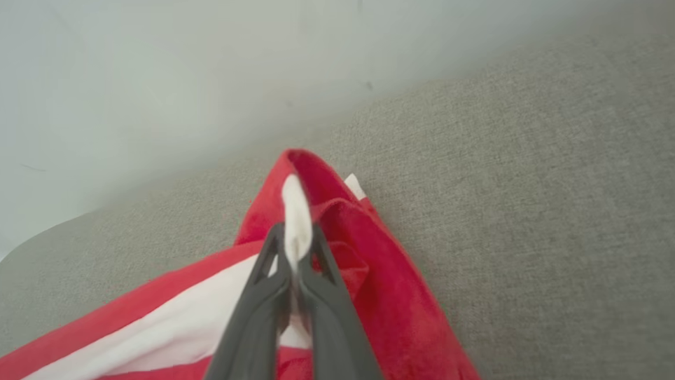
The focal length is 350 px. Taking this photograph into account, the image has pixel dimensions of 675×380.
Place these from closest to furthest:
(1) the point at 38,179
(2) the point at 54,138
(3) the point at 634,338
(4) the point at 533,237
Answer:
(3) the point at 634,338, (4) the point at 533,237, (2) the point at 54,138, (1) the point at 38,179

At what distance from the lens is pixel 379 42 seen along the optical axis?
317 millimetres

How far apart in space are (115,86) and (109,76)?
1.2 cm

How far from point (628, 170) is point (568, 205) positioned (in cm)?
2.1

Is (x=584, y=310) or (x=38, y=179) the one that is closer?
(x=584, y=310)

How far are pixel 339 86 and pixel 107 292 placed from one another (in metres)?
0.271

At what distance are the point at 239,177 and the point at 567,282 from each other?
19.2cm

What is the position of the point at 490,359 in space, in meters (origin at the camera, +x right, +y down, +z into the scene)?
(0.046, 0.050, 0.100)

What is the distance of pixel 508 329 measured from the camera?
0.338ft

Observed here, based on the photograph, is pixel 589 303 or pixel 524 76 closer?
pixel 589 303

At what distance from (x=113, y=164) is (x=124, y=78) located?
0.544 feet

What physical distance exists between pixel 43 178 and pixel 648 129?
2.259ft

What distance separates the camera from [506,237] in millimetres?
121

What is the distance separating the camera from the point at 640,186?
113mm

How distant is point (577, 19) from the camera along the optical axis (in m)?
0.293

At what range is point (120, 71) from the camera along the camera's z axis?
34.9cm

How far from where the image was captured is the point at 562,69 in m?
0.159

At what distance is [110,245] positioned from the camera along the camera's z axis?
25.5cm

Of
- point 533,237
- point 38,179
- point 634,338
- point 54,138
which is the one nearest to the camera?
point 634,338

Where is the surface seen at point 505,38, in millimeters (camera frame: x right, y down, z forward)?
(140, -126, 309)

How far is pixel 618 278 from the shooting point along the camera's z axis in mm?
100

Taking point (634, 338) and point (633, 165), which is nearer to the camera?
point (634, 338)

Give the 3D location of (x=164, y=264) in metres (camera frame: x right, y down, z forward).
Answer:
(-0.108, 0.046, 0.202)
